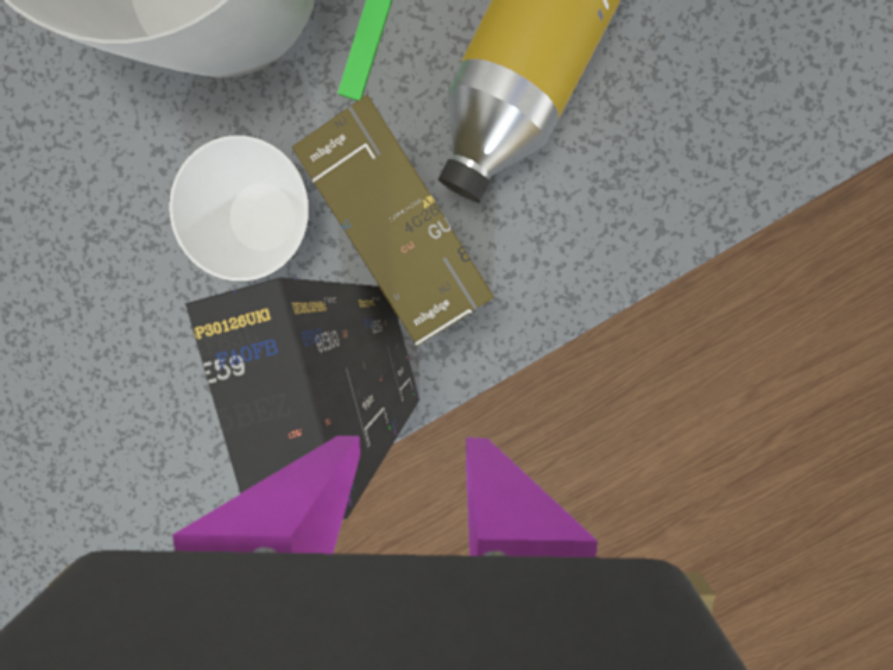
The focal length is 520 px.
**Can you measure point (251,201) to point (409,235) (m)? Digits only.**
0.16

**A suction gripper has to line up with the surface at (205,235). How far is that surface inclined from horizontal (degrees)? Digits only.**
59

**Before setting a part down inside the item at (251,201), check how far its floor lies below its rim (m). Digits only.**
0.04

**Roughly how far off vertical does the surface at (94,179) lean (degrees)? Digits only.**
90

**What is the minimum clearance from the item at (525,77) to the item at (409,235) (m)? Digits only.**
0.01

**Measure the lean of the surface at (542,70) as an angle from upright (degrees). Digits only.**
64

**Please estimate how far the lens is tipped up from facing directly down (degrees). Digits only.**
6

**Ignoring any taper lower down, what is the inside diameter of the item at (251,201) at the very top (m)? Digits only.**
0.09

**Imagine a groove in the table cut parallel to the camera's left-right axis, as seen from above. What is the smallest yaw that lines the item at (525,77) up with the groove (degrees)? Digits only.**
62

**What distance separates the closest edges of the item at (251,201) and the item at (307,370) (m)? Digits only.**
0.04

